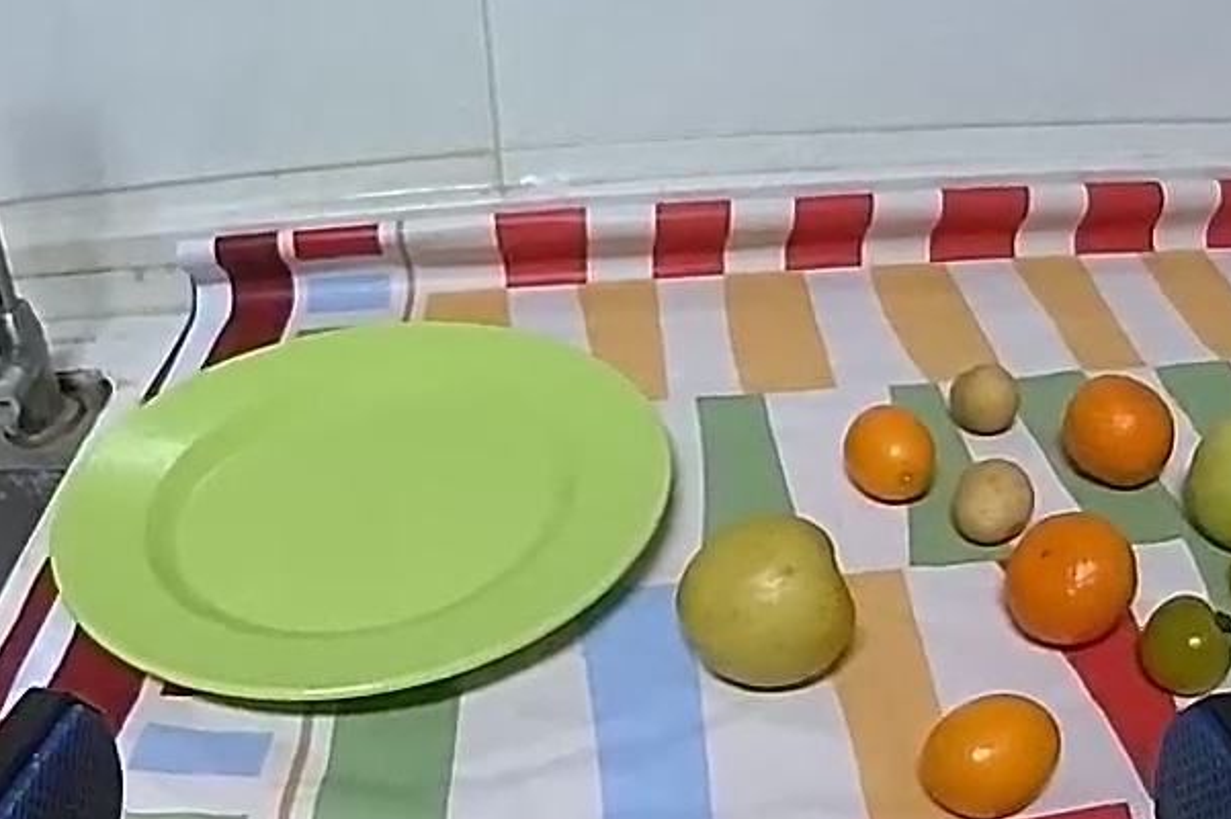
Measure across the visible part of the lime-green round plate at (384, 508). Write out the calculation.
Physical span ≈ 21.7 cm
Edges: (56, 569), (670, 454)
Apparent span = √((670 − 56)² + (569 − 454)²) = 625 px
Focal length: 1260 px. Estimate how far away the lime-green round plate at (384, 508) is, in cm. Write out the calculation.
Distance = focal length × physical span ÷ apparent span = 1260 × 21.7 ÷ 625 = 43.7 cm
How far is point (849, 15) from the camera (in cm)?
56.8
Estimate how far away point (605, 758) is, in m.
0.34
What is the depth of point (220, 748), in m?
0.34
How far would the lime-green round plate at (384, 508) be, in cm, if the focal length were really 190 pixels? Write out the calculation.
Distance = focal length × physical span ÷ apparent span = 190 × 21.7 ÷ 625 = 6.6 cm
